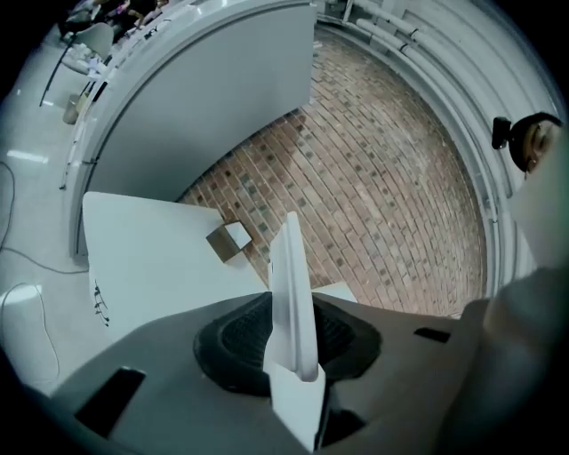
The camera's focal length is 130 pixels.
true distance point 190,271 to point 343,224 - 26.0 inches.
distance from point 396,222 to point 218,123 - 38.2 inches.
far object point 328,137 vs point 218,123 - Point 328,137.
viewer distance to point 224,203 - 27.2 inches.
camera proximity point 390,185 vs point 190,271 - Point 190,271.
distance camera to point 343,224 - 25.2 inches.
